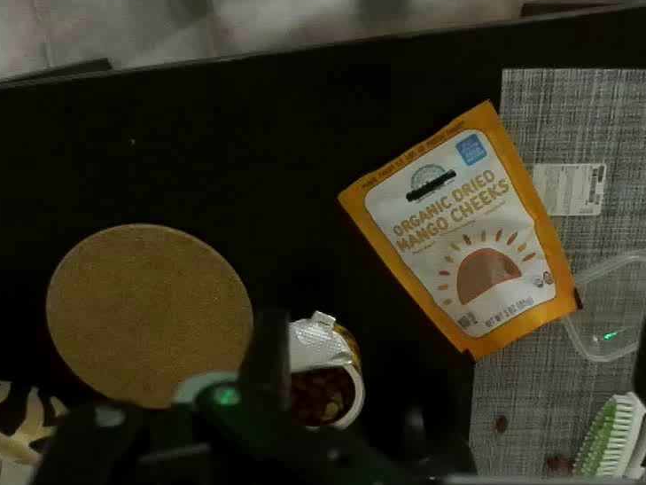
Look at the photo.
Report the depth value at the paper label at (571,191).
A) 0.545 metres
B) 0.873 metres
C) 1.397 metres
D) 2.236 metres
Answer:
A)
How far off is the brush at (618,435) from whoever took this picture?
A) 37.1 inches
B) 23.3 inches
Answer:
B)
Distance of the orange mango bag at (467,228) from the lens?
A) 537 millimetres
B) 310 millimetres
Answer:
A)
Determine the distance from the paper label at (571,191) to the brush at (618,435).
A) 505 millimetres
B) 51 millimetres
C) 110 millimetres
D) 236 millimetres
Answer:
D)
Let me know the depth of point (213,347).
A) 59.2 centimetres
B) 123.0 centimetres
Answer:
A)
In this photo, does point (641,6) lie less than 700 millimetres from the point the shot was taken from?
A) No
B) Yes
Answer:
B)
